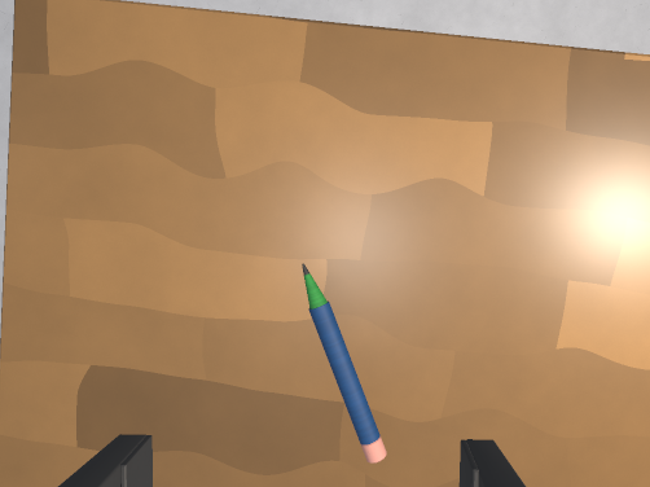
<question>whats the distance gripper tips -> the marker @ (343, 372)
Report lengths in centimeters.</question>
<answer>21.7 centimeters.</answer>
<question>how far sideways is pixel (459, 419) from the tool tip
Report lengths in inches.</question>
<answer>I'd say 3.2 inches to the right.</answer>
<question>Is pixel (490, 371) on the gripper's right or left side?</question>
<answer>Right, that's it.</answer>
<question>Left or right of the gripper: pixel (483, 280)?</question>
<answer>That's right.</answer>
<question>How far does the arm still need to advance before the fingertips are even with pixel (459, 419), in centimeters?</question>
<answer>Pixel (459, 419) is 22.7 centimeters ahead.</answer>
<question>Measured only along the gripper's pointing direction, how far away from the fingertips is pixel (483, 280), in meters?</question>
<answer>Something like 0.225 meters.</answer>
